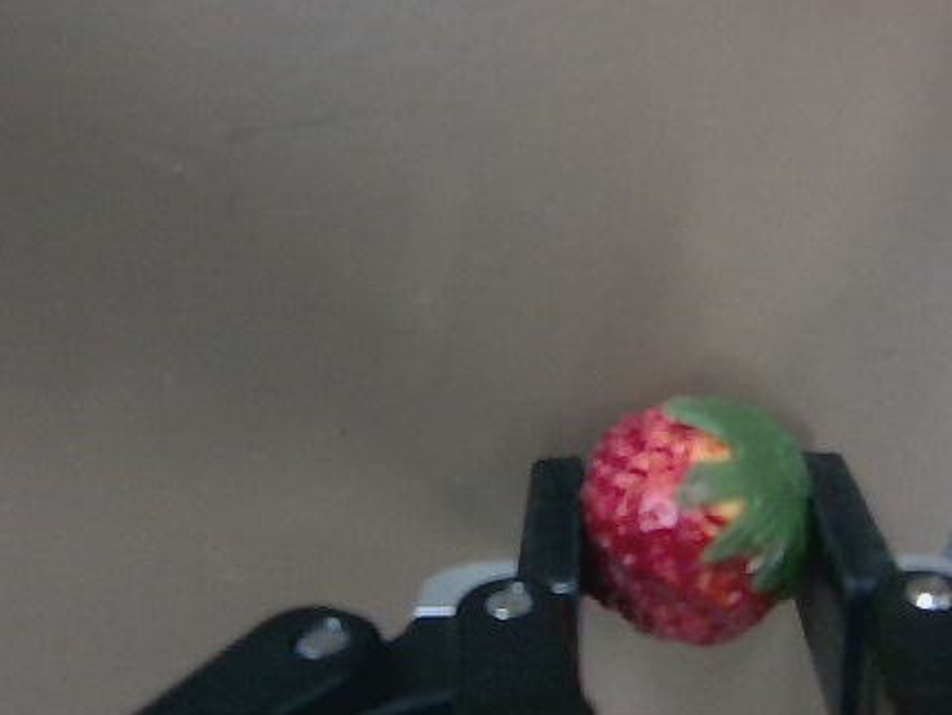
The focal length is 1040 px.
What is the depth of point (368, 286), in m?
0.140
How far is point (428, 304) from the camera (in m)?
0.141
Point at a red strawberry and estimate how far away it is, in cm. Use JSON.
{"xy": [694, 496], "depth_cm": 12.5}
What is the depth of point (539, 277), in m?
0.141
